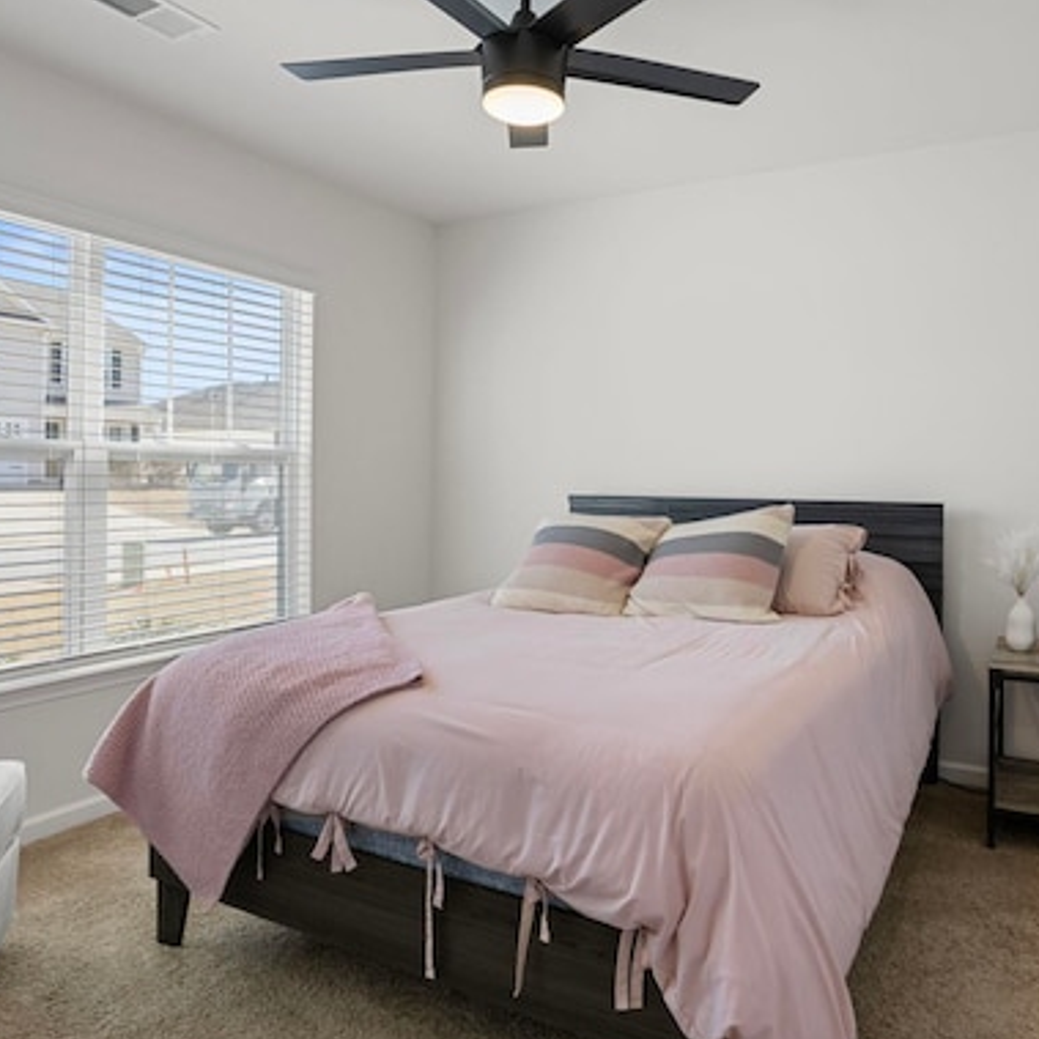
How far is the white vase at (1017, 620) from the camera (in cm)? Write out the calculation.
Endpoints: (1020, 595), (1019, 652)
True span ≈ 19.9 cm
Apparent span = sqrt((1020 - 1019)^2 + (652 - 595)^2) = 57 px
Focal length ≈ 830 px
Depth = focal length * true span / apparent span = 830 * 19.9 / 57 = 289.8 cm
